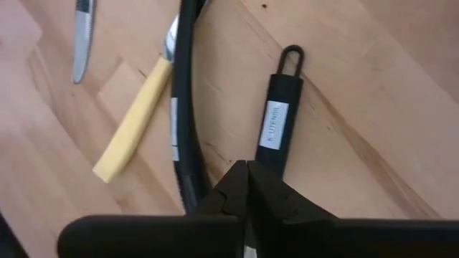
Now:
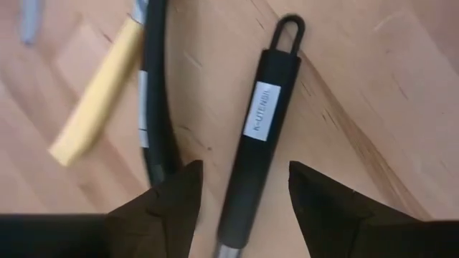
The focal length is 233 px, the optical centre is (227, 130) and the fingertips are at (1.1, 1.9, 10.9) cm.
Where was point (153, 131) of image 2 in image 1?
[184, 146]
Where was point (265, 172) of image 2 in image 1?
[280, 177]
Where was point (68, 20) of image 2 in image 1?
[110, 62]
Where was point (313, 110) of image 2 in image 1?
[318, 122]
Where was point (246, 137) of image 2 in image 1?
[262, 147]
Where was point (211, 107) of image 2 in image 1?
[230, 124]
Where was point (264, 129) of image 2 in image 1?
[276, 139]
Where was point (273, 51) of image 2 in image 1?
[280, 76]
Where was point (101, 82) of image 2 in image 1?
[138, 109]
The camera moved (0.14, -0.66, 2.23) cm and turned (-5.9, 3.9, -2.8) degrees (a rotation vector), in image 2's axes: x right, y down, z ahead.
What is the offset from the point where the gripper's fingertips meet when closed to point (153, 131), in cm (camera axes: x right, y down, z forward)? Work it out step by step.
Match in image 1: (184, 146)
Lens distortion: small
With the camera's turn undone = (184, 146) rotated by (5.9, -3.9, 2.8) degrees = (167, 119)
Parallax in x = 167 − 153 = 14 px
Pixels from centre = 167 − 227 = -60 px
Depth = (focal length × move right − pixels from centre × move ahead) / parallax = (233 × 0.14 − (-60) × 2.23) / 14 = (32.62 − (-133.8)) / 14 = 166.42 / 14 = 11.9 cm
Right of the camera = (x − centre x) × depth / focal length = (153 − 227) × 11.9 / 233 = -3.8 cm
Down from the camera = (y − centre y) × depth / focal length = (131 − 130) × 11.9 / 233 = 0.1 cm
From the fingertips = (right, down, depth) − fingertips = (-3.8, 0.1, 11.9) − (1.1, 1.9, 10.9) = (-4.9, -1.8, 1.0) cm
Between the fingers? no
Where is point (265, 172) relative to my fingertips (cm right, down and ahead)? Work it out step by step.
Match in image 1: (280, 177)
Lens distortion: small
With the camera's turn undone = (280, 177) rotated by (5.9, -3.9, 2.8) degrees = (261, 154)
Parallax in y = 154 − 172 = -18 px
Pixels from centre = 154 − 130 = 24 px
Depth = (focal length × move down − pixels from centre × move ahead) / parallax = (233 × (-0.66) − 24 × 2.23) / (-18) = (-153.78 − 53.52) / (-18) = -207.3 / (-18) = 11.5 cm
Right of the camera = (x − centre x) × depth / focal length = (265 − 227) × 11.5 / 233 = 1.9 cm
Down from the camera = (y − centre y) × depth / focal length = (172 − 130) × 11.5 / 233 = 2.1 cm
From the fingertips = (right, down, depth) − fingertips = (1.9, 2.1, 11.5) − (1.1, 1.9, 10.9) = (0.8, 0.2, 0.6) cm
Between the fingers? maybe
